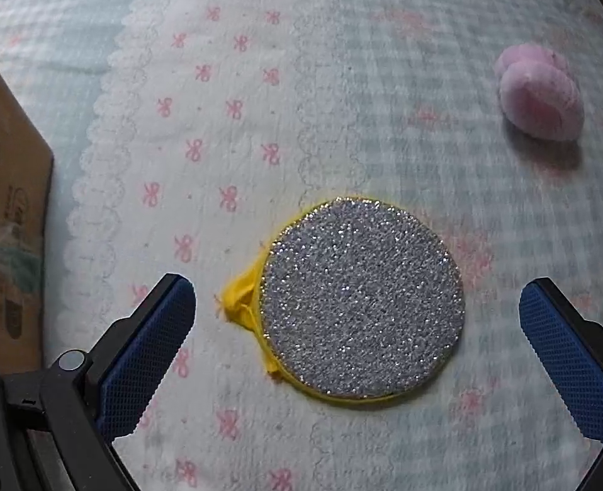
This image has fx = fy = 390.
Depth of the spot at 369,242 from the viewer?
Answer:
That's 21 cm.
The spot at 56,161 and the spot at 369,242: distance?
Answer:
My estimate is 21 cm.
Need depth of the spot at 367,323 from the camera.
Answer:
Maybe 19 cm.
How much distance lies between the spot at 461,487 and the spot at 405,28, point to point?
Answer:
Roughly 34 cm in a straight line.
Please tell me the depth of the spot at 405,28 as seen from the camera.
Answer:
Somewhere near 28 cm.
